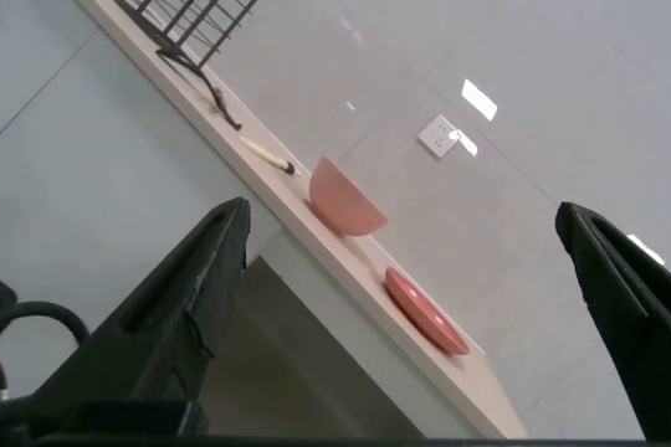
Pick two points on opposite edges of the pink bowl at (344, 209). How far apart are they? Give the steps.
Real span ≈ 12.0 cm
Opposite edges: (312, 176), (368, 233)
Apparent span = √((368 − 312)² + (233 − 176)²) = 80 px
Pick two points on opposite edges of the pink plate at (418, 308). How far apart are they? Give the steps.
Real span ≈ 15.0 cm
Opposite edges: (385, 273), (461, 354)
Apparent span = √((461 − 385)² + (354 − 273)²) = 111 px
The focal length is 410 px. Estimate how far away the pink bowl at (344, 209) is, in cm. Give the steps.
Depth = focal length × real span / apparent span = 410 × 12.0 / 80 = 61.5 cm
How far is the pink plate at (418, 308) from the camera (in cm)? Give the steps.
Depth = focal length × real span / apparent span = 410 × 15.0 / 111 = 55.4 cm
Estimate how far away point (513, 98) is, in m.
1.058
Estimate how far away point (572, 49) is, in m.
1.051
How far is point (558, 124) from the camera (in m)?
1.039
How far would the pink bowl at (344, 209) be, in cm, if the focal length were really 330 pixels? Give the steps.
Depth = focal length × real span / apparent span = 330 × 12.0 / 80 = 49.5 cm
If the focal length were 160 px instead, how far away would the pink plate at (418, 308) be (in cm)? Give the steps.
Depth = focal length × real span / apparent span = 160 × 15.0 / 111 = 21.6 cm
